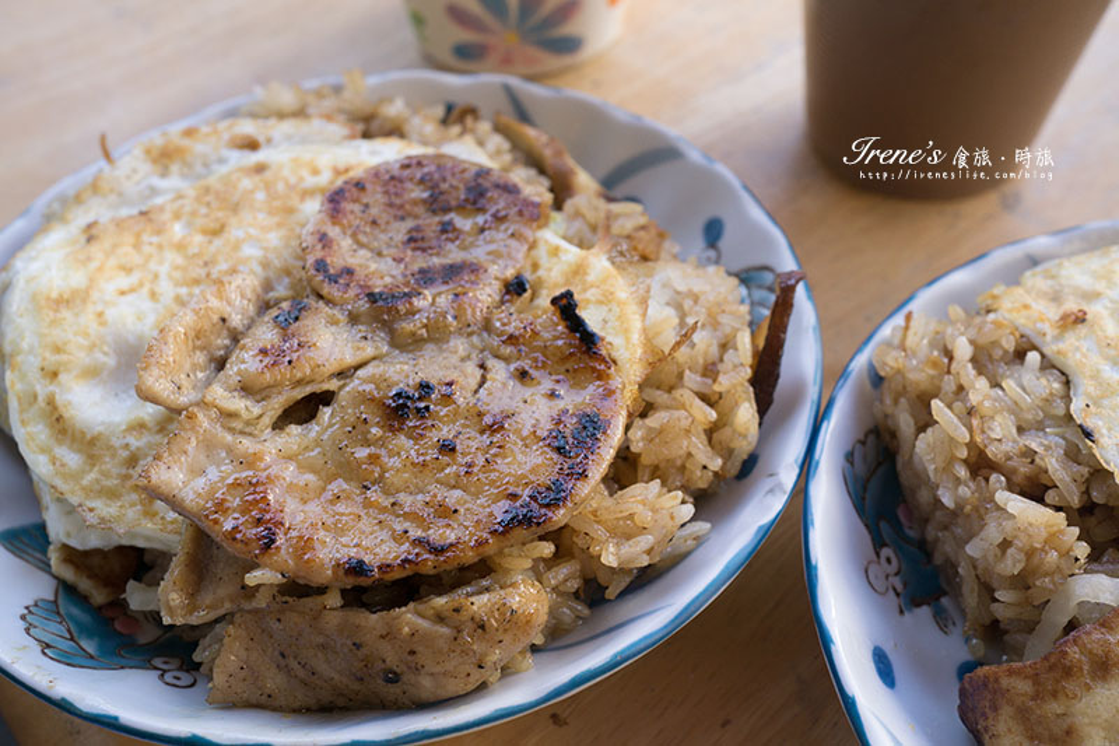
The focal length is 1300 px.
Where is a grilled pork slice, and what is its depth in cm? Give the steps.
Position in the image: (418, 405)
Edges: (196, 522), (620, 279)
Size in pixels = sqrt((620 - 196)**2 + (522 - 279)**2) = 489 px
Real size ~ 9.5 cm
Distance = focal length * real size / size in pixels = 1300 * 9.5 / 489 = 25.3 cm
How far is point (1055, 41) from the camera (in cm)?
33.0
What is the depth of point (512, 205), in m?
0.293
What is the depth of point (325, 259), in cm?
28.0
